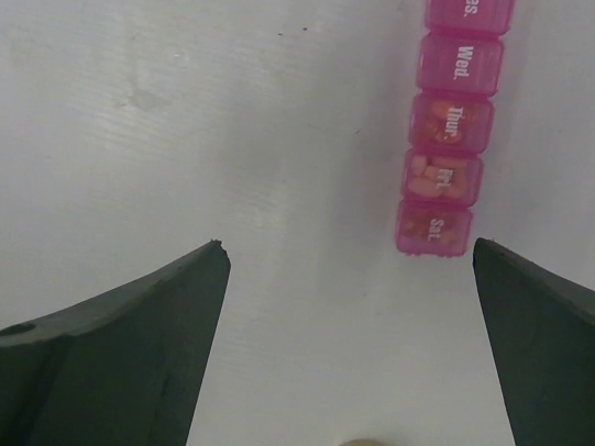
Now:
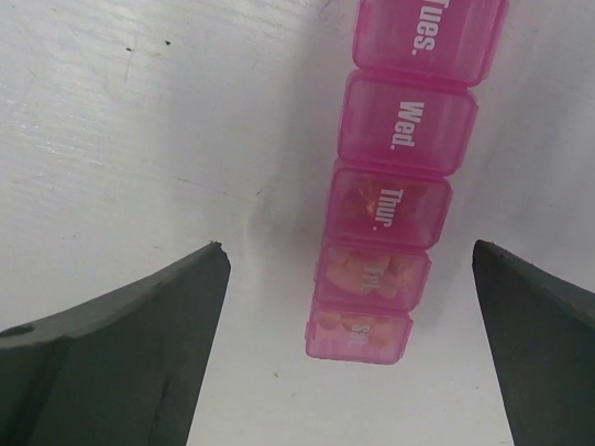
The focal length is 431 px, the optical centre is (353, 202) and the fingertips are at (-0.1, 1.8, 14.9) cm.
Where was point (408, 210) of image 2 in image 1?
[466, 124]
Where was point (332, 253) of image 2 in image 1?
[414, 161]
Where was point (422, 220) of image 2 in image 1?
[476, 131]
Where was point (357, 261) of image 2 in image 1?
[433, 167]
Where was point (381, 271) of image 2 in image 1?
[450, 172]
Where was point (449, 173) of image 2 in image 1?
[491, 94]
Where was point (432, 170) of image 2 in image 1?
[481, 93]
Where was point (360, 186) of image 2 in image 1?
[433, 107]
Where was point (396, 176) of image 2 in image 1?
[457, 99]
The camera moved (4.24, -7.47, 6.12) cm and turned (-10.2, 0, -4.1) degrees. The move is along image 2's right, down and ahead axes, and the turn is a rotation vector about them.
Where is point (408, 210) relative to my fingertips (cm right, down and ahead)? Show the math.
Same point in image 1: (466, 124)
Lens distortion: small
Without the rotation = (466, 124) rotated by (10.2, 0, 4.1) degrees = (480, 50)
Disparity in y = 50 − 210 = -160 px
Pixels from centre = 50 − 202 = -152 px
Depth = (focal length × move down − pixels from centre × move ahead) / disparity = (431 × (-7.47) − (-152) × 6.12) / (-160) = (-3219.57 − (-930.24)) / (-160) = -2289.33 / (-160) = 14.3 cm
Right of the camera = (x − centre x) × depth / focal length = (408 − 353) × 14.3 / 431 = 1.8 cm
Down from the camera = (y − centre y) × depth / focal length = (210 − 202) × 14.3 / 431 = 0.3 cm
From the fingertips = (right, down, depth) − fingertips = (1.8, 0.3, 14.3) − (-0.1, 1.8, 14.9) = (1.9, -1.5, -0.6) cm
Between the fingers? maybe
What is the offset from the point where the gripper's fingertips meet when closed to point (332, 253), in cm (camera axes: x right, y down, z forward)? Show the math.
Same point in image 1: (414, 161)
Lens distortion: small
Without the rotation = (414, 161) rotated by (10.2, 0, 4.1) degrees = (422, 86)
Disparity in y = 86 − 253 = -167 px
Pixels from centre = 86 − 202 = -116 px
Depth = (focal length × move down − pixels from centre × move ahead) / disparity = (431 × (-7.47) − (-116) × 6.12) / (-167) = (-3219.57 − (-709.92)) / (-167) = -2509.65 / (-167) = 15.0 cm
Right of the camera = (x − centre x) × depth / focal length = (332 − 353) × 15.0 / 431 = -0.7 cm
Down from the camera = (y − centre y) × depth / focal length = (253 − 202) × 15.0 / 431 = 1.8 cm
From the fingertips = (right, down, depth) − fingertips = (-0.7, 1.8, 15.0) − (-0.1, 1.8, 14.9) = (-0.6, 0.0, 0.1) cm
Between the fingers? yes
